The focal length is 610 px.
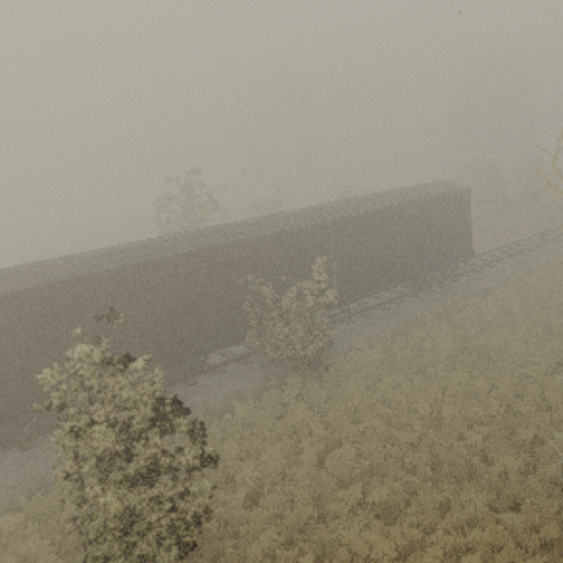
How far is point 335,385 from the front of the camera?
875 inches

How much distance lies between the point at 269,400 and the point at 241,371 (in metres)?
2.35

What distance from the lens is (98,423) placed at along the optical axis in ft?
40.4

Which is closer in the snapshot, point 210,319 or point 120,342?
point 120,342

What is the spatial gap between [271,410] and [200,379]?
3.71 metres

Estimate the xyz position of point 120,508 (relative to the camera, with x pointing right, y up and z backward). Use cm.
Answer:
(-235, -335, -1113)

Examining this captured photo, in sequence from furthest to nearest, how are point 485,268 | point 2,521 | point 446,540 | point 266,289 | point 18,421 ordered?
point 485,268
point 266,289
point 18,421
point 2,521
point 446,540

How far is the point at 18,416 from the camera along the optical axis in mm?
19722

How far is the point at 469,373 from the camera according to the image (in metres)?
21.5

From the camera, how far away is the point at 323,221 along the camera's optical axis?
80.7 ft

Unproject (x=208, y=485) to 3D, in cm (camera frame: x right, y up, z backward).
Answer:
(-123, -376, -1345)

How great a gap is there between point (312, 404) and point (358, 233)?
7608 millimetres

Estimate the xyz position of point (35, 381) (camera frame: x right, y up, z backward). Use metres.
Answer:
(-6.67, -2.52, -19.79)

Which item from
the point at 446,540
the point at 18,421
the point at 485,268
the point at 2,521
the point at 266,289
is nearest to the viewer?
the point at 446,540

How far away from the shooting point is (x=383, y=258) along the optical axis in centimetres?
2709

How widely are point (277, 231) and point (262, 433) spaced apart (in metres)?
7.03

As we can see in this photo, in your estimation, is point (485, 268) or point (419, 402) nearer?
point (419, 402)

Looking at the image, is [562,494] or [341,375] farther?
[341,375]

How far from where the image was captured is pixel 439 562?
13804 mm

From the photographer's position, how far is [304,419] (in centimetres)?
2088

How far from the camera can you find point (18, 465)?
20.1m
